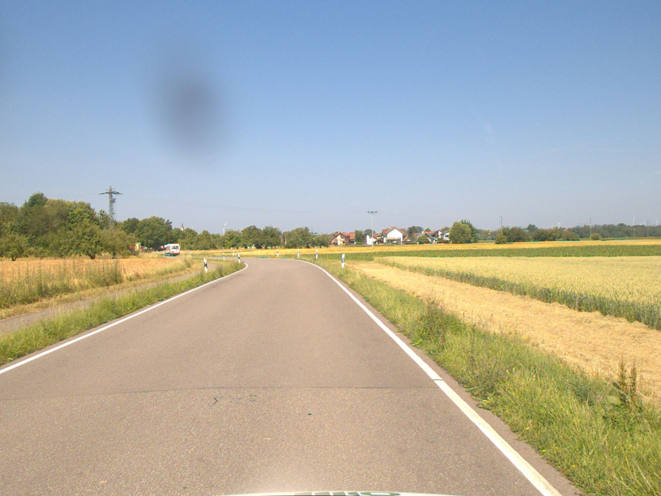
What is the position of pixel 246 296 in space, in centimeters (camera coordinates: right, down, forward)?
(-254, 141, 2019)

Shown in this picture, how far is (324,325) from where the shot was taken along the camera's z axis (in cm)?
1273

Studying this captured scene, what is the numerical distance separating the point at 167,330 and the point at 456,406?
289 inches

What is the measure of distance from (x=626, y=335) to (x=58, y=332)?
11.7 meters

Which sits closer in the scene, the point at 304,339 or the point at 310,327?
the point at 304,339

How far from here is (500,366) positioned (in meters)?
7.00

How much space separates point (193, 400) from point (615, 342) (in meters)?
9.95

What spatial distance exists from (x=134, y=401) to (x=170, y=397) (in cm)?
36

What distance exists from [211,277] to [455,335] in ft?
78.0

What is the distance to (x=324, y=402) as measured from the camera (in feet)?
21.9

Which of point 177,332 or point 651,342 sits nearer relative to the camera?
point 177,332

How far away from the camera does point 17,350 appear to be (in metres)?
10.1

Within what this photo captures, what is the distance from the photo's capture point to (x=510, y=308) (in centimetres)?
2051

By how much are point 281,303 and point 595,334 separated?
7611 millimetres

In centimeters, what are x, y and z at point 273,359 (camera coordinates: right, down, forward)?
(-76, 142, 886)

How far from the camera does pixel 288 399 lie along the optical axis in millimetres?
6662

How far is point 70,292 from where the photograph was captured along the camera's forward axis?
26.0 meters

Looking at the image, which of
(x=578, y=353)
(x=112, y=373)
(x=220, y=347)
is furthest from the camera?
(x=578, y=353)

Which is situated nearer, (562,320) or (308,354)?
(308,354)

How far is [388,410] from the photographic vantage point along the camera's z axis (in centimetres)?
622

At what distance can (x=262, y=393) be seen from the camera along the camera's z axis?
272 inches

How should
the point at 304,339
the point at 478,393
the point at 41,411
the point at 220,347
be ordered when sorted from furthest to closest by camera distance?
the point at 304,339 > the point at 220,347 > the point at 478,393 > the point at 41,411

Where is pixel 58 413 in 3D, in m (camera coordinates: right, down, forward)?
(-2.59, 1.50, 6.28)
